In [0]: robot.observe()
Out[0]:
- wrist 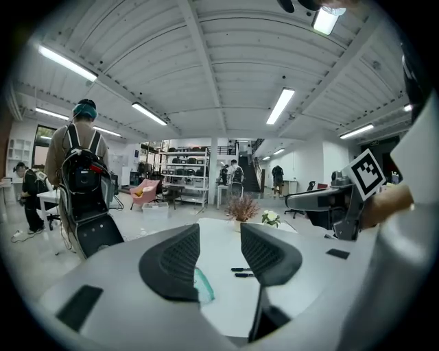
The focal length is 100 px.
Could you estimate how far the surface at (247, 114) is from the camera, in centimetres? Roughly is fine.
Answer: 263 centimetres
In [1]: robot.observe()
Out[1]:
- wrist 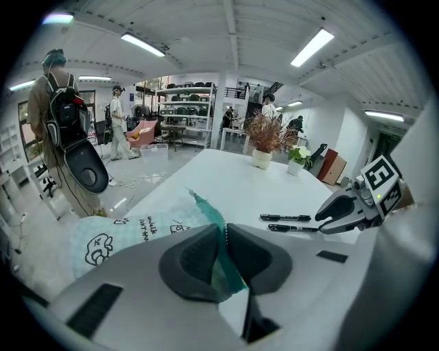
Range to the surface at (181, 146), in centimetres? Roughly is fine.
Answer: 309 centimetres
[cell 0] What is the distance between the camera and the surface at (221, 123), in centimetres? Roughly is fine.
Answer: 286 centimetres
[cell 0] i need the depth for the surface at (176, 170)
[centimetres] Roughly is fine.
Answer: 364 centimetres
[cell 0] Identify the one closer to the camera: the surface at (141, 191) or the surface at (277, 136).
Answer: the surface at (141, 191)
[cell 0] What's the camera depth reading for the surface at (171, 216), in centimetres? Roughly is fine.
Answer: 235 centimetres
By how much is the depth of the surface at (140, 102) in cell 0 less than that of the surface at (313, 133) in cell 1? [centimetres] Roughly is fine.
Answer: 104 centimetres
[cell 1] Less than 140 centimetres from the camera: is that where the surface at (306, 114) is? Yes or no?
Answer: no
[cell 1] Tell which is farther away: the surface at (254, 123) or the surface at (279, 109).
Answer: the surface at (279, 109)
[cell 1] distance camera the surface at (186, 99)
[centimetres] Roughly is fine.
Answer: 271 centimetres
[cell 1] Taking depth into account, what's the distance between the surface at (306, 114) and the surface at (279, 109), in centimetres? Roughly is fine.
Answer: 189 centimetres
